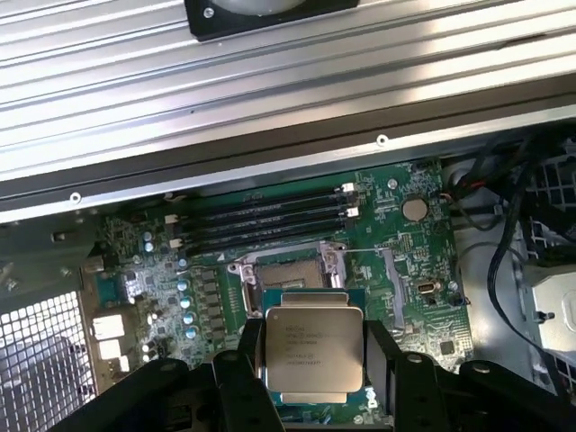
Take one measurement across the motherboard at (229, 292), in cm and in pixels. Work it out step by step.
Real span ≈ 30.3 cm
Endpoints: (101, 310), (456, 263)
Apparent span = √((456 − 101)² + (310 − 263)²) = 358 px
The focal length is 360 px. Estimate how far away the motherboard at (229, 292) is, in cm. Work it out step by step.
Distance from the camera = focal length × real span ÷ apparent span = 360 × 30.3 ÷ 358 = 30.5 cm
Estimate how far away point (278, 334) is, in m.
0.140
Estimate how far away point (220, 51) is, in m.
0.330
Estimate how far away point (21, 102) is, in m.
0.341
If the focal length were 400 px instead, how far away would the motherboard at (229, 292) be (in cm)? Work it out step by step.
Distance from the camera = focal length × real span ÷ apparent span = 400 × 30.3 ÷ 358 = 33.9 cm
